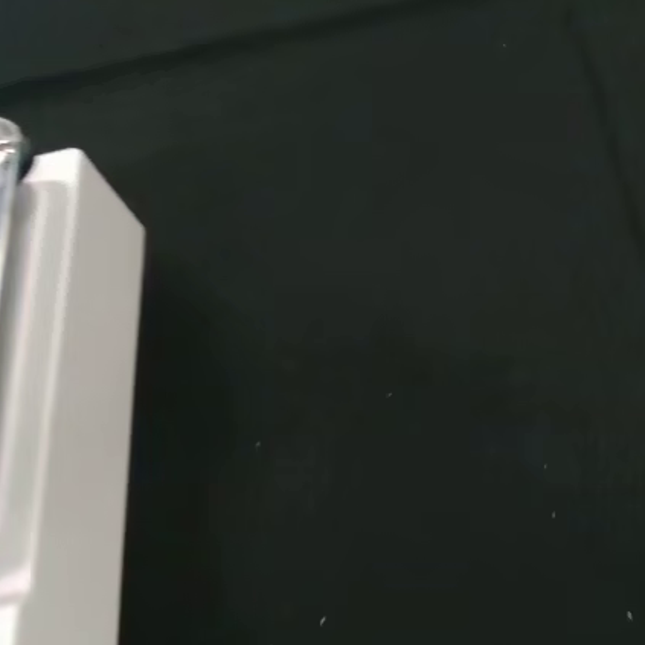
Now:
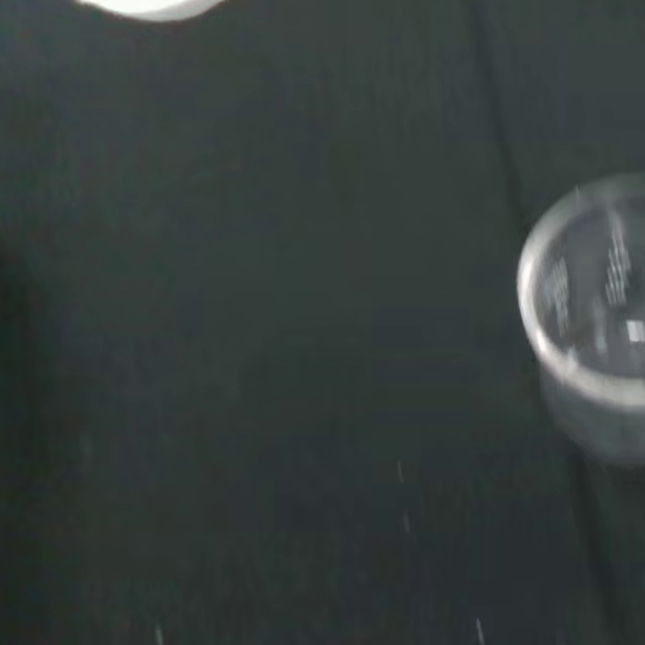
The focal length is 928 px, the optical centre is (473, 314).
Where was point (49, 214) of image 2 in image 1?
[231, 255]
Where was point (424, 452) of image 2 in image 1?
[570, 445]
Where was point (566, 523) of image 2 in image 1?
out of view
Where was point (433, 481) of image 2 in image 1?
[580, 470]
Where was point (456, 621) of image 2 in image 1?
[609, 594]
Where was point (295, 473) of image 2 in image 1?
[451, 464]
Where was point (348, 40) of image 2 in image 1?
[489, 115]
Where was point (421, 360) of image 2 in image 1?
[564, 368]
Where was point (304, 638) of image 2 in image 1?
[464, 609]
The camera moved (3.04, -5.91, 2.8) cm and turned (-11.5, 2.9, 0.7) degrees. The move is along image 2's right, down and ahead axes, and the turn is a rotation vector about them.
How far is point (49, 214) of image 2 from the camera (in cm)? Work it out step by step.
Same point in image 1: (231, 255)
Lens distortion: small
Without the rotation = (231, 255) rotated by (11.5, -2.9, -0.7) degrees = (169, 64)
Disparity in y = 64 - 214 = -150 px
Pixels from centre = 64 - 314 = -250 px
Depth = (focal length * move down - pixels from centre * move ahead) / disparity = (928 * (-5.91) - (-250) * 2.8) / (-150) = (-5484.48 - (-700)) / (-150) = -4784.48 / (-150) = 31.9 cm
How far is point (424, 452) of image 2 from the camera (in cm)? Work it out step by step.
Same point in image 1: (570, 445)
Lens distortion: small
Without the rotation = (570, 445) rotated by (11.5, -2.9, -0.7) degrees = (522, 257)
Disparity in y = 257 - 452 = -195 px
Pixels from centre = 257 - 314 = -57 px
Depth = (focal length * move down - pixels from centre * move ahead) / disparity = (928 * (-5.91) - (-57) * 2.8) / (-195) = (-5484.48 - (-159.6)) / (-195) = -5324.88 / (-195) = 27.3 cm
